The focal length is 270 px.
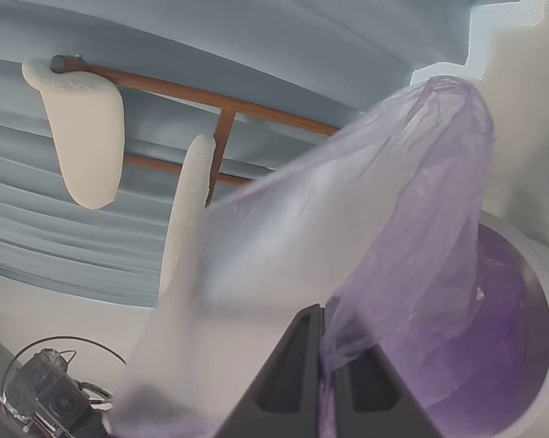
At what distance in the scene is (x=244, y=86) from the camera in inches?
20.42

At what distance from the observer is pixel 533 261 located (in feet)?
0.422

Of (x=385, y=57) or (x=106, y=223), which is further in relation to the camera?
(x=106, y=223)

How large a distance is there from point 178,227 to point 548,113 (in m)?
0.572

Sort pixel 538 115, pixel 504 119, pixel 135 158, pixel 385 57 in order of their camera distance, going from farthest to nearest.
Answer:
pixel 135 158 > pixel 385 57 > pixel 504 119 > pixel 538 115

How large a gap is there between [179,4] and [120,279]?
2.012m

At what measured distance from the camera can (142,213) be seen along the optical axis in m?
0.976

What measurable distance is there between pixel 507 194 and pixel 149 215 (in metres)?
1.061

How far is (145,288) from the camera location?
6.783 ft

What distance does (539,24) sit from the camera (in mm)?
231

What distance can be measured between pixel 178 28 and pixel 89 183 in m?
0.462

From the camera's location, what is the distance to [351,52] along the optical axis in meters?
0.451

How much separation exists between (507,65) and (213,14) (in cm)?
52.6

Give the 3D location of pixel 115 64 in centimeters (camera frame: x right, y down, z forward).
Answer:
(-31.6, -27.3, 43.2)

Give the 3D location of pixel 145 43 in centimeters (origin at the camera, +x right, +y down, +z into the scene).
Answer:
(-26.2, -31.6, 43.2)

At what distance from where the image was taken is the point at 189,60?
47.5 cm

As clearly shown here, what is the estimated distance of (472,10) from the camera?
1.086 feet

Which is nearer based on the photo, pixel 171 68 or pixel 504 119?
pixel 504 119

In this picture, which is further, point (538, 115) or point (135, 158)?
point (135, 158)

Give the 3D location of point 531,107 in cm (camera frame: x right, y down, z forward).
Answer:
(39.9, -16.5, 27.2)

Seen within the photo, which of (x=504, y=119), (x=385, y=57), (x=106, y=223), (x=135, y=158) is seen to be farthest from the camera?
(x=106, y=223)

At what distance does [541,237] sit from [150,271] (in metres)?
1.849

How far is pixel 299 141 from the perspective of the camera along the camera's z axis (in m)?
0.748
